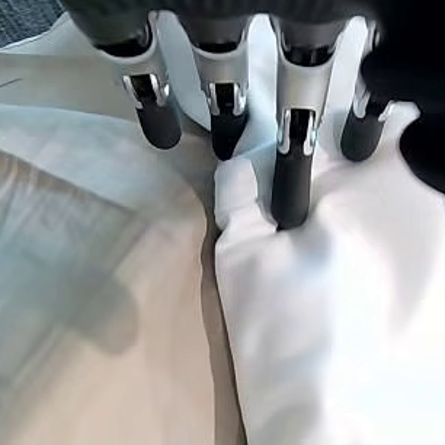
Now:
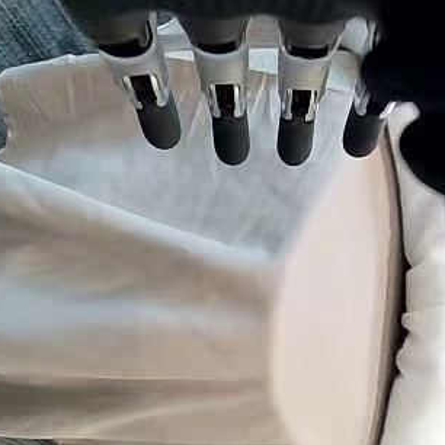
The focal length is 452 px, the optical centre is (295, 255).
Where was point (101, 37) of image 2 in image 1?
on the gripper
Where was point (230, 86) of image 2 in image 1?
on the gripper
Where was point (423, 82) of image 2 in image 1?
on the gripper
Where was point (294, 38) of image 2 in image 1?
on the gripper
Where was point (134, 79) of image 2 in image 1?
on the gripper
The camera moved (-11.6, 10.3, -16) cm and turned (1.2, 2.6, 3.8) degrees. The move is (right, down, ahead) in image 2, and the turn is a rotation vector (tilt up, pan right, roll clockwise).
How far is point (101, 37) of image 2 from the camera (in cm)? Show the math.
Match in image 1: it moves with the camera, so can't triangulate
Depth by eye ≈ 10.8 cm
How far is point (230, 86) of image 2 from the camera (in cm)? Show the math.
Match in image 1: it moves with the camera, so can't triangulate
Depth by eye ≈ 15.7 cm
